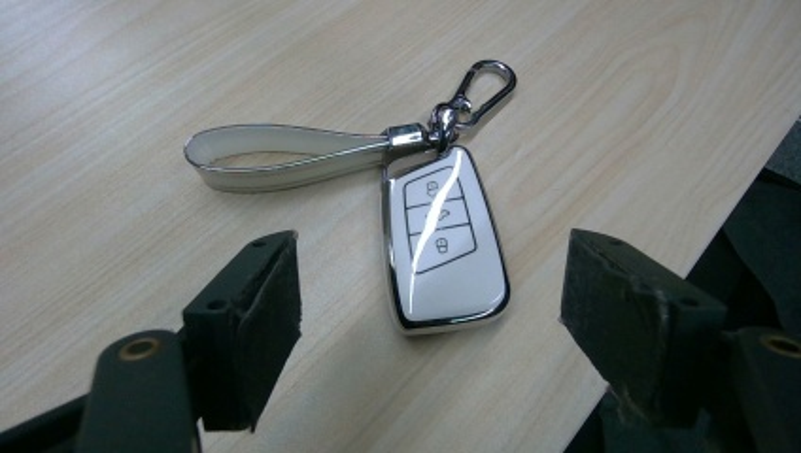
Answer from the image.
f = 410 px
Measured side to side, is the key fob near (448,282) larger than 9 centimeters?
no

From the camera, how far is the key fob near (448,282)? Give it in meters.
around 0.132 meters

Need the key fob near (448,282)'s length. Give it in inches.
around 2.3 inches

